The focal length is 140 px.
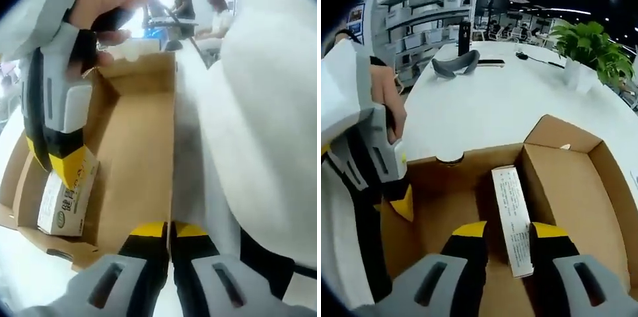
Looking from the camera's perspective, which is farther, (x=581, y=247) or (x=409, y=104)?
(x=409, y=104)

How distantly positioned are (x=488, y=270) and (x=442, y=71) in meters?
0.514

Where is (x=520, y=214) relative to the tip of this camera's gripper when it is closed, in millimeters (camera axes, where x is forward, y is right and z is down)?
(-3, 5, -5)

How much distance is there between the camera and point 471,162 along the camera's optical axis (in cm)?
14.1

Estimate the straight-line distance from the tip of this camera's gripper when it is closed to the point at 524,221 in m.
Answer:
0.011

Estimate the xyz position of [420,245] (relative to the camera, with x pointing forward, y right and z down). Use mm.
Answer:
(153, -87, 118)

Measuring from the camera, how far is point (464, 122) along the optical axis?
0.954 ft

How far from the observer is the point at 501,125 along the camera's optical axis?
284mm

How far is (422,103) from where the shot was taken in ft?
1.131

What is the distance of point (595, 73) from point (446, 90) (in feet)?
1.802

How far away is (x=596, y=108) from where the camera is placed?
35.6 centimetres

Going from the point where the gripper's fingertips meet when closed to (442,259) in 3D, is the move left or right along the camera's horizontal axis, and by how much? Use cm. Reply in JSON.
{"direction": "left", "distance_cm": 5.3}

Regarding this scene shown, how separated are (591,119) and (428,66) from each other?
2.378ft

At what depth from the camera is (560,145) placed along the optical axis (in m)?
0.154

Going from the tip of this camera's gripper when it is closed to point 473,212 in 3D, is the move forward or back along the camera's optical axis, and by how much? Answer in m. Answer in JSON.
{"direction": "forward", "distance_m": 0.063}

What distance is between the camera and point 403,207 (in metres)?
0.126

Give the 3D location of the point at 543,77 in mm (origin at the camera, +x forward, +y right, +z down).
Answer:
(460, 247, -338)

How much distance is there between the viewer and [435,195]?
19.5 centimetres

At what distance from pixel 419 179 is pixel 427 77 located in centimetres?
48.5

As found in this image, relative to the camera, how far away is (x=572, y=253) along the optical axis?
2.05 inches

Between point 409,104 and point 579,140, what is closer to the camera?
point 579,140

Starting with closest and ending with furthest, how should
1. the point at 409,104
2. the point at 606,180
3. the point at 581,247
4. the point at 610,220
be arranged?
the point at 581,247 → the point at 610,220 → the point at 606,180 → the point at 409,104

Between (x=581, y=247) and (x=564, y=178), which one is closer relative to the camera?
(x=581, y=247)

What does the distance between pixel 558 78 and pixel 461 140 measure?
54.8 cm

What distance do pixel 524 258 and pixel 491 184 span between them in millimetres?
113

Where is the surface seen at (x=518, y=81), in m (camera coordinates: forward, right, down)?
(0.416, 0.126, -0.268)

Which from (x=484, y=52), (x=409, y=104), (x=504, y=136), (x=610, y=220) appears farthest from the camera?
(x=484, y=52)
